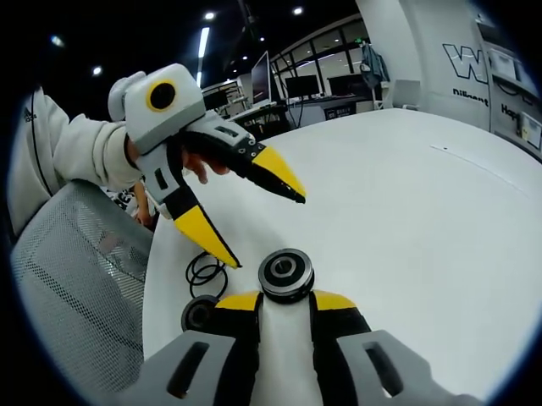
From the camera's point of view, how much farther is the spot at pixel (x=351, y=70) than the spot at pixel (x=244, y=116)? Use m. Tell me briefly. Roughly 1.851 metres.
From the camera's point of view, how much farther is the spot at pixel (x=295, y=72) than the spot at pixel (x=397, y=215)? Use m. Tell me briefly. Roughly 3.531 metres.
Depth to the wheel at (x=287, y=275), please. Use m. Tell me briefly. The depth is 0.119 metres.
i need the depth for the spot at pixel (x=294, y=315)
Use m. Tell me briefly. Roughly 0.110 metres.
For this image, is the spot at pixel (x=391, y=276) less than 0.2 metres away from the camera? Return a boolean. true
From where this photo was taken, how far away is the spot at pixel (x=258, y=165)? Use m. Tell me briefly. Its depth is about 0.126 metres.
